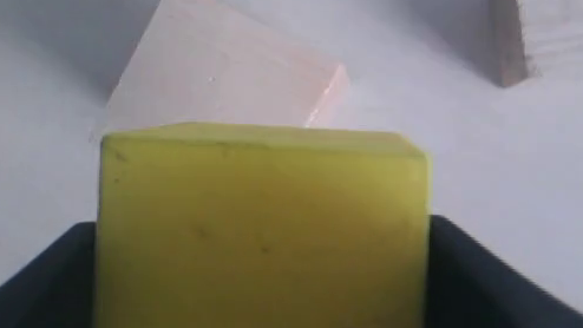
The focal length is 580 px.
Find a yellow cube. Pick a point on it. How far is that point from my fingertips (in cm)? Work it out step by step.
Where the fingertips would meet: pixel (259, 264), depth ≈ 12.0 cm
Yellow cube: pixel (262, 250), depth ≈ 9.3 cm
Ahead = object depth − fingertip depth = 9.3 − 12.0 = -2.7 cm
Right of the fingertips ≈ 0.0 cm
Down from the fingertips ≈ -1.0 cm
Straight-line distance = √(ahead² + right² + down²) = √((-2.7)² + 0.0² + (-1.0)²) = 2.9 cm
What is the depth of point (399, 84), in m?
0.299
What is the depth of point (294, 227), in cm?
9.3
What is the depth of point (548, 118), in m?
0.283
